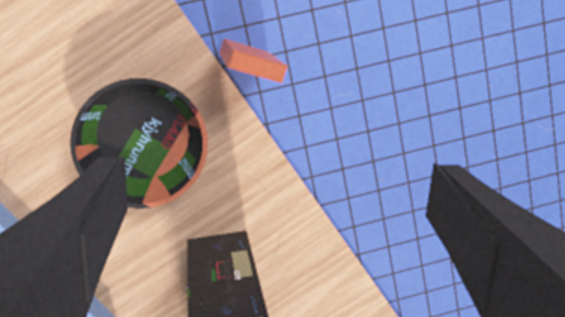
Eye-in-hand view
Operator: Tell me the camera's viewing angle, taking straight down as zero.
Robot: 20°
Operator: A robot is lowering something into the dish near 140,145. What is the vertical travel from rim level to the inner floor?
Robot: 1.7 centimetres
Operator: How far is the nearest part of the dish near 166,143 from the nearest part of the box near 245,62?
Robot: 2.4 centimetres
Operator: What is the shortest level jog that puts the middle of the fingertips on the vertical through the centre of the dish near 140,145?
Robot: 5.0 centimetres
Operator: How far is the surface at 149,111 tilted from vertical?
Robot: 90°
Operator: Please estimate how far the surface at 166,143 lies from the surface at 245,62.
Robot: 7.5 centimetres
